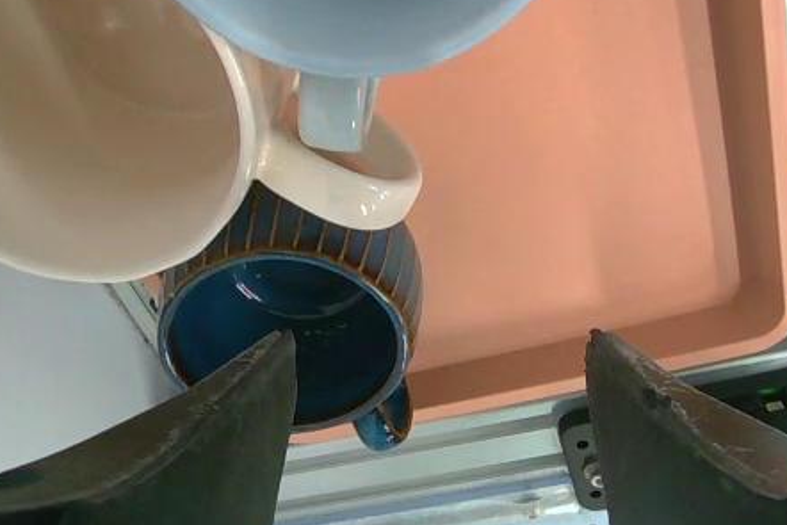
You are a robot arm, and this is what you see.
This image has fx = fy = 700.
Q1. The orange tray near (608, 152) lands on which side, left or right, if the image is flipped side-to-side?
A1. left

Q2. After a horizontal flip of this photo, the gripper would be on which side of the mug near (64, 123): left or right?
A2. left

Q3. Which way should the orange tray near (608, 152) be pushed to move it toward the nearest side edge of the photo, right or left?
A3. right

